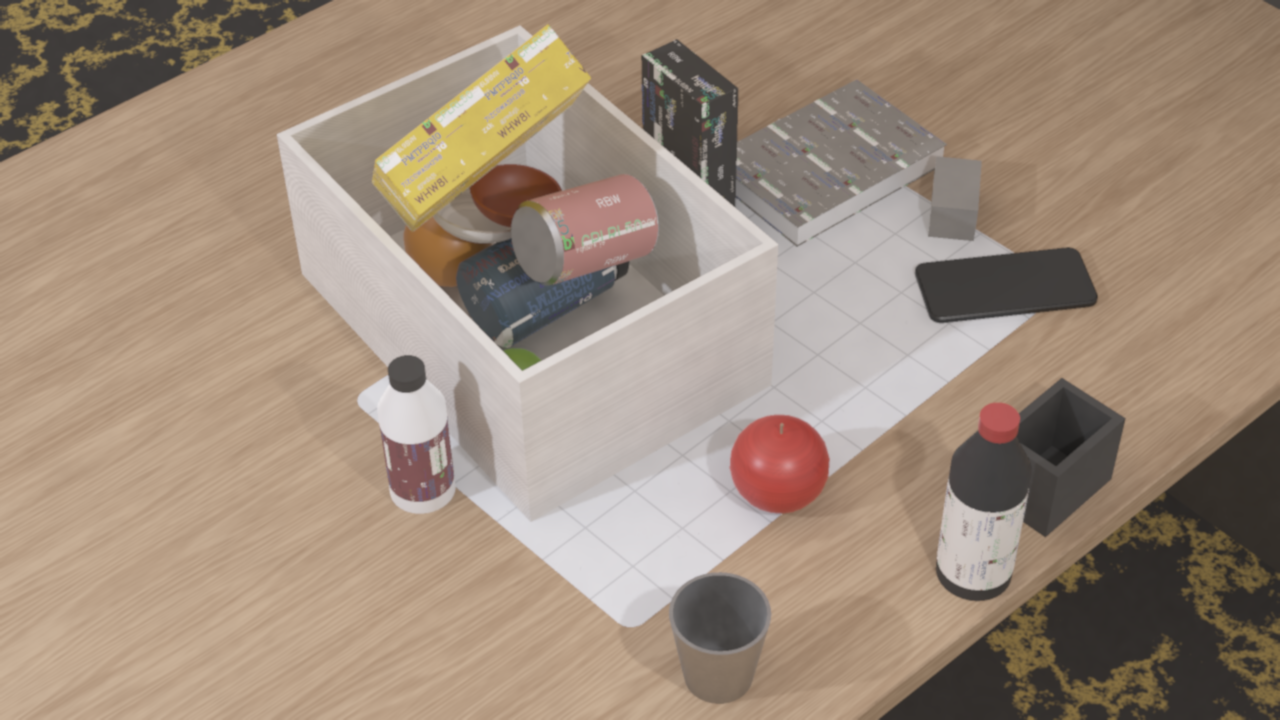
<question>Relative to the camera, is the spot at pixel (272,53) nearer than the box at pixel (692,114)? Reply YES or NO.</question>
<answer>NO</answer>
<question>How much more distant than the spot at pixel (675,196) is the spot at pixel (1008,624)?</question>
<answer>Around 0.81 m</answer>
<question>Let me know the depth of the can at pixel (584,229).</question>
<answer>Around 1.71 m</answer>
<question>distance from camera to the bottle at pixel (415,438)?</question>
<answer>Around 1.65 m</answer>
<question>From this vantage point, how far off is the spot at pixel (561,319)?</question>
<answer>Around 1.87 m</answer>
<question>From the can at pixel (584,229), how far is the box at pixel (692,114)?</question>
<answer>Around 0.20 m</answer>
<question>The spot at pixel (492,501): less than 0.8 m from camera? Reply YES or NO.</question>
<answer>NO</answer>
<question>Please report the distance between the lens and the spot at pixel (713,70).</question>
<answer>Around 1.85 m</answer>
